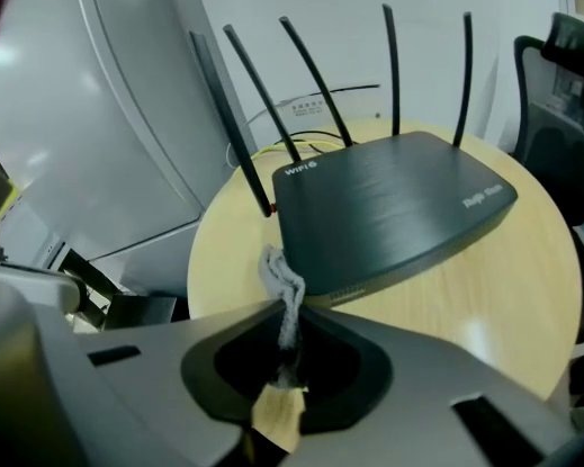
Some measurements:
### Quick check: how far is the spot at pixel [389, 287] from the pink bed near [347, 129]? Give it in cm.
Not in the image.

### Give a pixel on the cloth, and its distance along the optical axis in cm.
[279, 276], 12.5 centimetres

